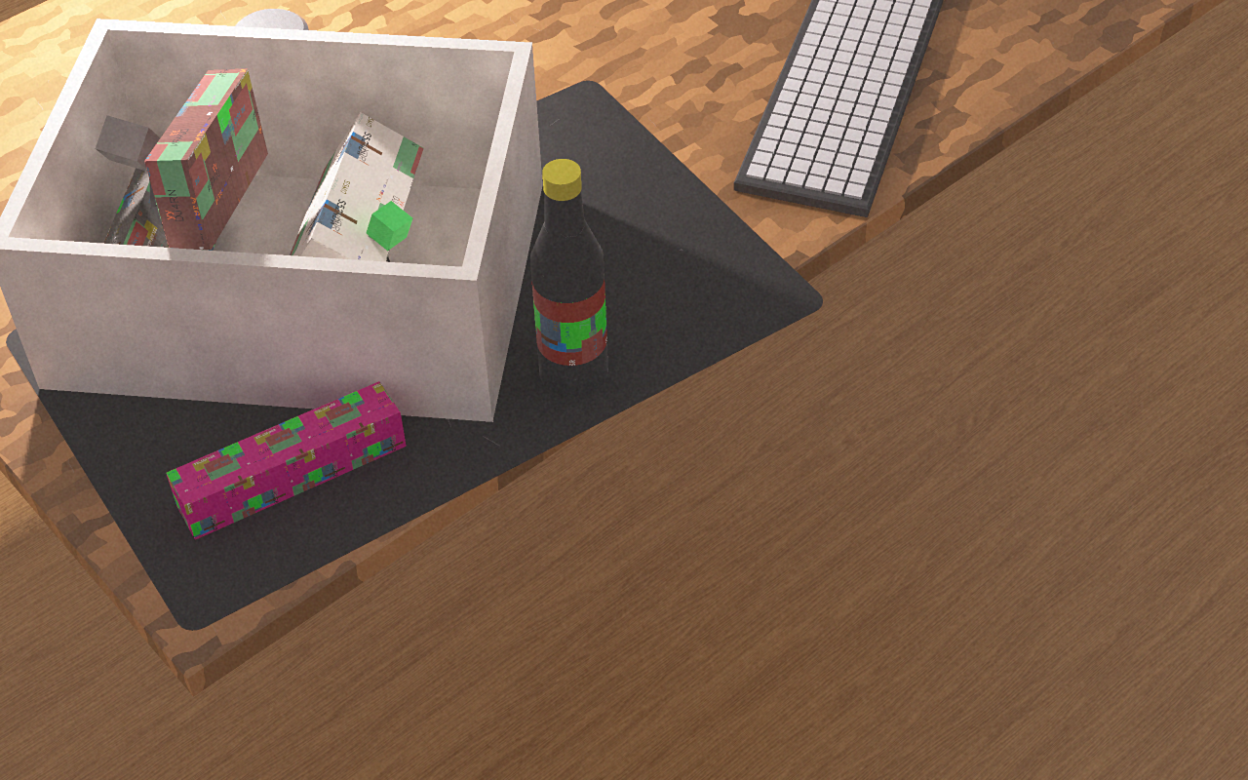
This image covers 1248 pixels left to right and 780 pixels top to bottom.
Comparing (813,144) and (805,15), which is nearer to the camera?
(813,144)

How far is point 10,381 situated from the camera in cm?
163.5

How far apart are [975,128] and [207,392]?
782mm

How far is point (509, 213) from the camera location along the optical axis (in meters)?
1.60

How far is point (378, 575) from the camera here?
2.51m

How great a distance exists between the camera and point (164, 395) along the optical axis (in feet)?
5.30

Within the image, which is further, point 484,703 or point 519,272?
point 484,703

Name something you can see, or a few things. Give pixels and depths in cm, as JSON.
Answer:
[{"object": "cube", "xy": [389, 225], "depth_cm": 155.8}, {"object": "bottle", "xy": [568, 289], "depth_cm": 151.0}]

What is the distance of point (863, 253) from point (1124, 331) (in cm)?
41.2

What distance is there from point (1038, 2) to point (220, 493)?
40.05 inches

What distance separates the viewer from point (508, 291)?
64.05 inches

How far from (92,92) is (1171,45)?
2139 mm

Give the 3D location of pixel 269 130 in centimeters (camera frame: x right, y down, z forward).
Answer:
(-33.3, -24.4, 175.7)

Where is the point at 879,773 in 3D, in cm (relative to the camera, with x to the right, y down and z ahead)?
(31.5, 47.2, 229.7)

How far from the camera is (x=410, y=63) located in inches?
66.06

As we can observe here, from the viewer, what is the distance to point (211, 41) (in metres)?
1.69

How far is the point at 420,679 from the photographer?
2403 mm

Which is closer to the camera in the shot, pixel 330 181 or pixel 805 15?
pixel 330 181
